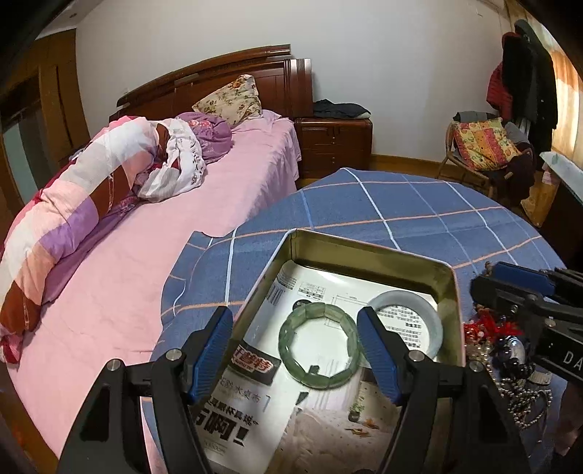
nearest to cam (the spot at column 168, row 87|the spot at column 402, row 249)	the spot at column 402, row 249
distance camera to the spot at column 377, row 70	1.3 m
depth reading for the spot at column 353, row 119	1.3 m
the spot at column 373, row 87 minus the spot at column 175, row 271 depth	1.0 m
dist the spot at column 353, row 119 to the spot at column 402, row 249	1.5 m
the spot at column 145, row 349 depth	0.3 m
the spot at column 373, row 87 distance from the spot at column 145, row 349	2.1 m
